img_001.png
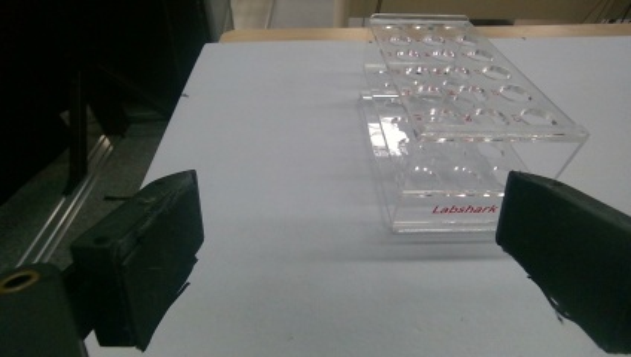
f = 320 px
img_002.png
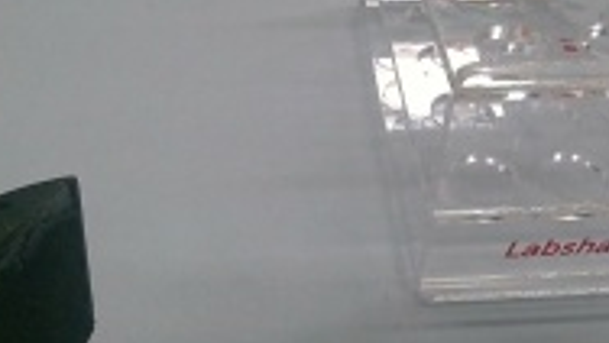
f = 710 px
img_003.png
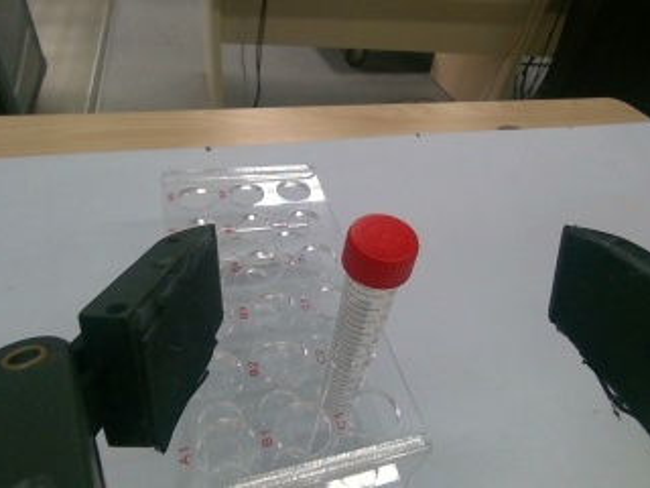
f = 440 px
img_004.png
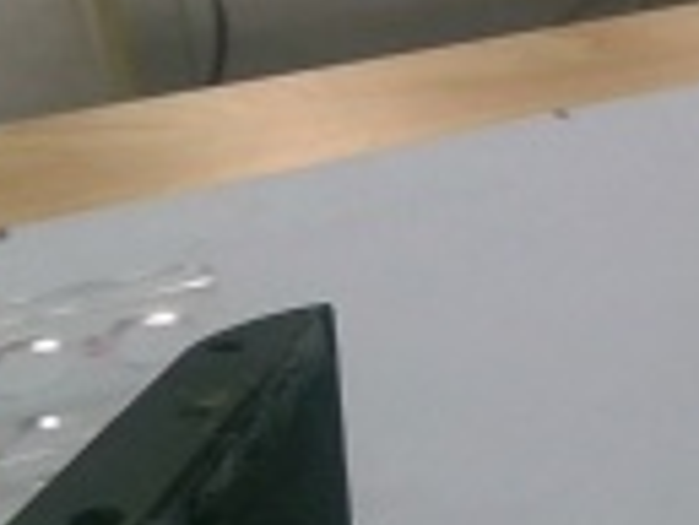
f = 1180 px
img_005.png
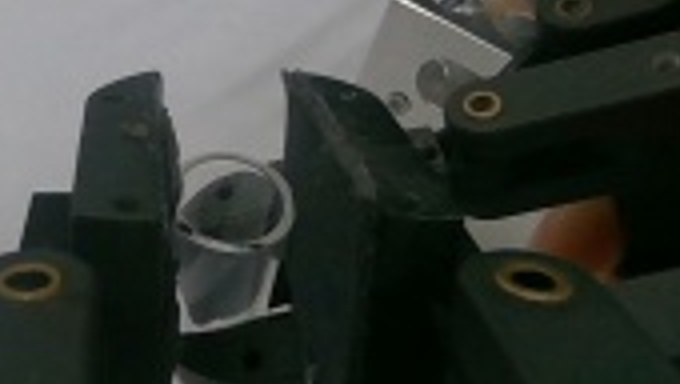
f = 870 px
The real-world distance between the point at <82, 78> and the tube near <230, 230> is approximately 24.0 cm.
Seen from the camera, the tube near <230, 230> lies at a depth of 10.4 cm.
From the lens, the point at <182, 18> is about 36.7 cm away.
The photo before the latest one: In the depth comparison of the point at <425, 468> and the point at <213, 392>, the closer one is the point at <213, 392>.
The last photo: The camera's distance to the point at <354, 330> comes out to 8.5 cm.
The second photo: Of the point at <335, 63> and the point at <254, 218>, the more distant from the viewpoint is the point at <335, 63>.
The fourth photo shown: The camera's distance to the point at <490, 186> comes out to 41.5 cm.
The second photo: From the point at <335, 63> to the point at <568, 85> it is 13.5 cm.
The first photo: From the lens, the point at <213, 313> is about 15.6 cm away.
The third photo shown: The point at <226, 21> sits 137.9 cm from the camera.
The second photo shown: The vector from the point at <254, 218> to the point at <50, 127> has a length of 8.3 cm.
